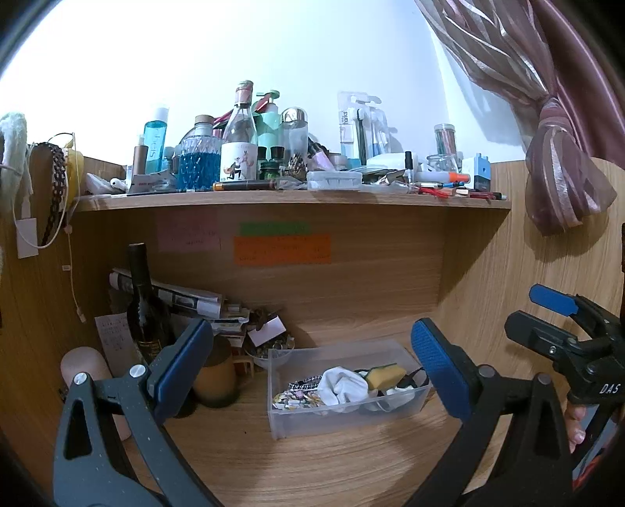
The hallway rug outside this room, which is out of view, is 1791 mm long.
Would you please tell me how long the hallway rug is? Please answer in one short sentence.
The hallway rug is 1791 mm long.

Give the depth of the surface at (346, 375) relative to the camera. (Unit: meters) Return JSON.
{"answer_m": 0.314}

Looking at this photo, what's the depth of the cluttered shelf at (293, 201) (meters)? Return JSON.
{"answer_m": 0.275}

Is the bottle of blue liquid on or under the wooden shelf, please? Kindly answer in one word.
On

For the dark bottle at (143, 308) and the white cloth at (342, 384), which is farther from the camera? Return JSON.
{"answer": "white cloth"}

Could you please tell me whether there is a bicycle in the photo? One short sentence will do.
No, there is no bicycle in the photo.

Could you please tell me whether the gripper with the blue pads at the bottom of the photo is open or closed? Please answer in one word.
Open

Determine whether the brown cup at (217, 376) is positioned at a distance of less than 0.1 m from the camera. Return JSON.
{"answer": false}

